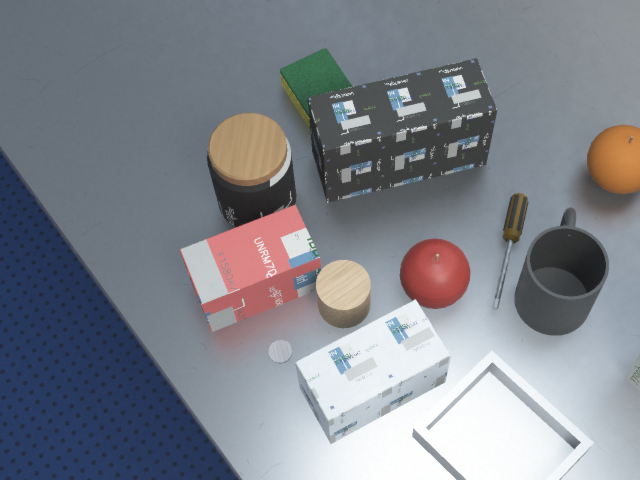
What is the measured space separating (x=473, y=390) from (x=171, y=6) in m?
0.563

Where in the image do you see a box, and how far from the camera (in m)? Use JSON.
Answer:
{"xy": [373, 371], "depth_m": 0.928}

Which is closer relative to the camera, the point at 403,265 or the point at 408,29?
the point at 403,265

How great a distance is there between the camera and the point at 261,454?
3.202 feet

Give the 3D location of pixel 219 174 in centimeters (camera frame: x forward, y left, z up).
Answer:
(99.4, 9.5, 6.2)

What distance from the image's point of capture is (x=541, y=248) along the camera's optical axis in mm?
996

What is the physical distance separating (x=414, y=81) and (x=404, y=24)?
7.23 inches

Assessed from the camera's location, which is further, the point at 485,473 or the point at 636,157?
the point at 636,157

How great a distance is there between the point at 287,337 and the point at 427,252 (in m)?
0.161

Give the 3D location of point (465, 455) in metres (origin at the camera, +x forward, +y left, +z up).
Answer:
(0.965, -0.133, -0.198)

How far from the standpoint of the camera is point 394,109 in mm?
1014

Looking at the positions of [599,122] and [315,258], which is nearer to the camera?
[315,258]

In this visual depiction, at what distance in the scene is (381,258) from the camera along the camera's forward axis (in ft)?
3.477

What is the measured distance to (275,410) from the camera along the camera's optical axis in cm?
99.4

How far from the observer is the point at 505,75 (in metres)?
1.152

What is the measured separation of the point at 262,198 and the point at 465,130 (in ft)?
0.687

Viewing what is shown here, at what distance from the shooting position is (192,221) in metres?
1.087

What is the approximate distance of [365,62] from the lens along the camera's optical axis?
1167mm
